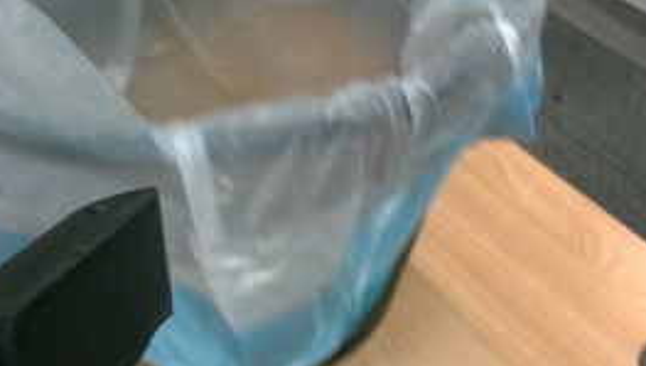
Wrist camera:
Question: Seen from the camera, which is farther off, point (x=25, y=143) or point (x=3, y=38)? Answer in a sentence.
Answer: Seen from the camera, of point (x=25, y=143) and point (x=3, y=38) the further one is point (x=3, y=38).

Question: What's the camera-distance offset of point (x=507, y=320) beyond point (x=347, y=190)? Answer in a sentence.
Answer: Relative to the camera, point (x=507, y=320) is deeper than point (x=347, y=190) by 23.8 centimeters.

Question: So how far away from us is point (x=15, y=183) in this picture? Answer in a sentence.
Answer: The camera is separated from point (x=15, y=183) by 14.5 centimeters.

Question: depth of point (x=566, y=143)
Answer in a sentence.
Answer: From the viewpoint of this photo, point (x=566, y=143) is 127.5 centimeters away.

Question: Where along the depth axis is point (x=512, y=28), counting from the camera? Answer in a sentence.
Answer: In camera coordinates, point (x=512, y=28) has a depth of 15.3 centimeters.

